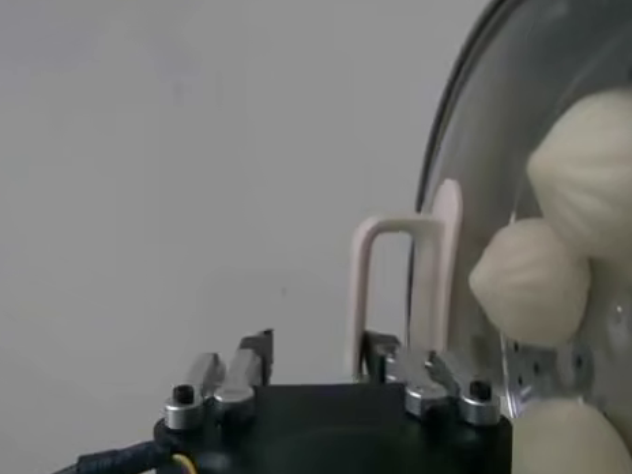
The spot at pixel (76,277) or the spot at pixel (619,199), which one's closer? Use a full sentence.
Answer: Checking the spot at pixel (619,199) against the spot at pixel (76,277), the one with less depth is the spot at pixel (619,199).
How far from the spot at pixel (243,168) is the spot at pixel (177,102)? Answer in centimetres. Use a full sentence.
Answer: The Euclidean distance from the spot at pixel (177,102) to the spot at pixel (243,168) measures 10.5cm.
camera to the spot at pixel (585,151) distance pls
Answer in centimetres. Use a full sentence.
Answer: As far as I can tell, the spot at pixel (585,151) is 19.2cm from the camera.
Measure the spot at pixel (76,277) to the spot at pixel (585,151), straight line. Answer in centimetres. Use a full sentence.
Answer: The actual distance between the spot at pixel (76,277) and the spot at pixel (585,151) is close to 53.2cm.
Which of the spot at pixel (470,49) and the spot at pixel (177,102) is at the greater distance from the camera? Use a full sentence.
Answer: Of the spot at pixel (470,49) and the spot at pixel (177,102), the one farther from the camera is the spot at pixel (177,102).
What is the Euclidean distance between the spot at pixel (619,199) and the spot at pixel (117,139)? Answer in centimetres. Use a full sentence.
Answer: The 3D distance between the spot at pixel (619,199) and the spot at pixel (117,139) comes to 48.7cm.
